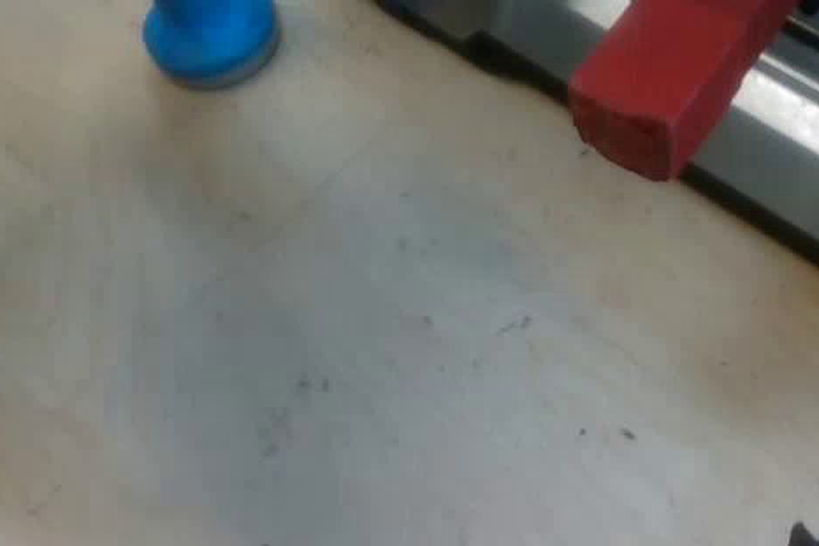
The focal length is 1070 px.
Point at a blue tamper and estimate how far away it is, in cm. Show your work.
Position in the image: (210, 25)
Endpoints: (143, 30), (280, 30)
Span in the image = 280 - 143 = 137 px
Actual span: about 5.1 cm
Depth = focal length * actual span / span in the image = 1070 * 5.1 / 137 = 39.8 cm
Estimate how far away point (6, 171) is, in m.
0.403
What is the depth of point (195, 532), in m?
0.322
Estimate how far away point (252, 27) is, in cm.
40.2
